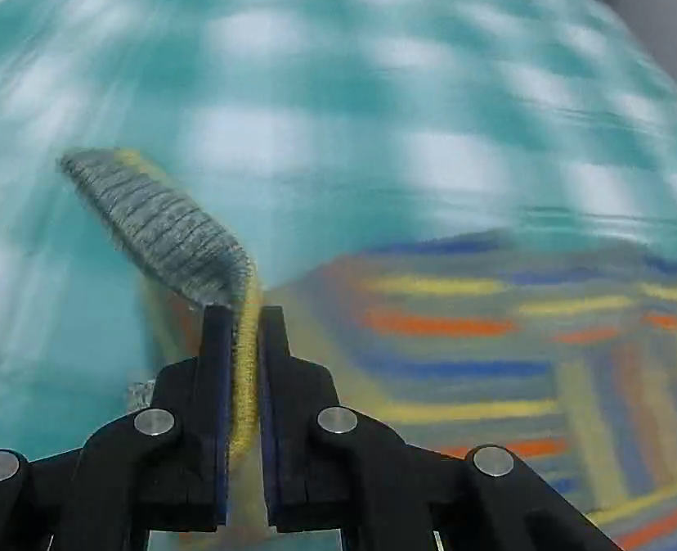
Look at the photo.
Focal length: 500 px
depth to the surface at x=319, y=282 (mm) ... 320
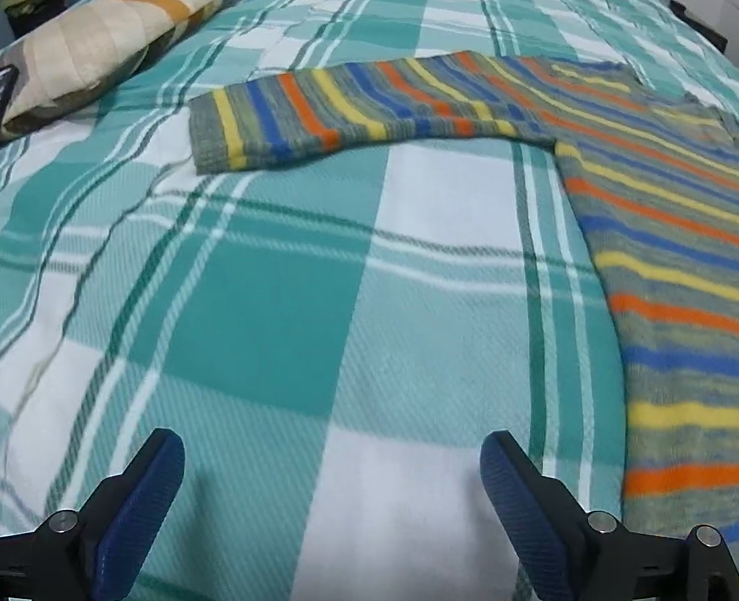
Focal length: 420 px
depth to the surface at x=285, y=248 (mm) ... 193
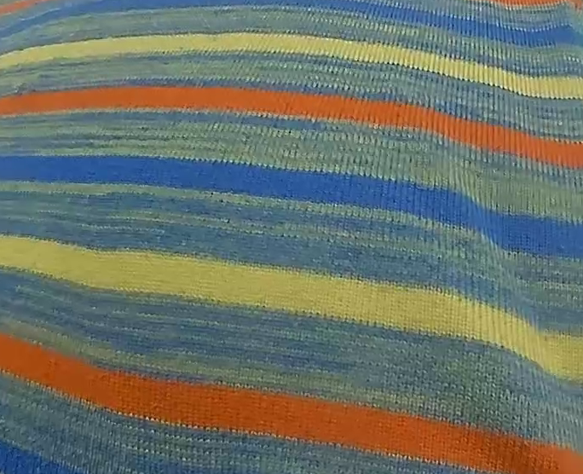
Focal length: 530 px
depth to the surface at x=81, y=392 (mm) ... 108
